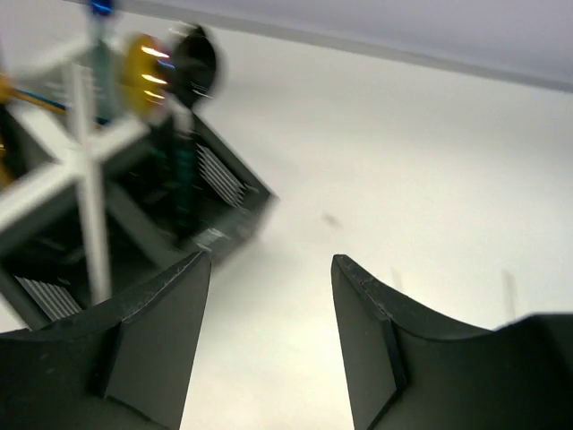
Input: Which direction, right or left, would you tug the black utensil seen at (192, 63) to get it farther from the middle of the image? Return JSON.
Output: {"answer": "left"}
Input: To slip past the black utensil seen at (192, 63) without contact, should the gripper travel along the left or right part of the frame? Return JSON.
Output: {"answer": "right"}
